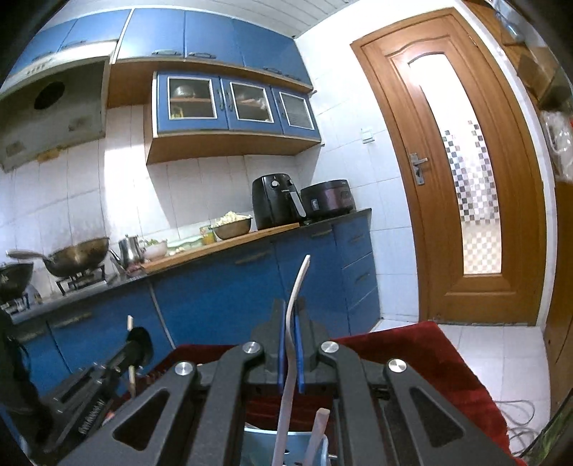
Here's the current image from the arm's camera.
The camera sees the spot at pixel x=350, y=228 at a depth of 1.183 m.
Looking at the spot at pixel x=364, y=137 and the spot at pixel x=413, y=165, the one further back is the spot at pixel x=364, y=137.
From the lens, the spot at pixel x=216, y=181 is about 1.207 m away.
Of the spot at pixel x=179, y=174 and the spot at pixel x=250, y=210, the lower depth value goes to the spot at pixel x=179, y=174.
